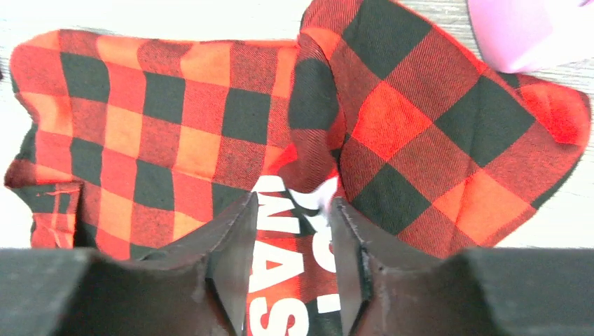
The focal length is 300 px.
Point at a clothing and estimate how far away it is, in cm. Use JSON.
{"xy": [361, 111], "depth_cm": 18.8}
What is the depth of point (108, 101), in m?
0.27
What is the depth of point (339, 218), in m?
0.13
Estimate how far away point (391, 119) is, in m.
0.19
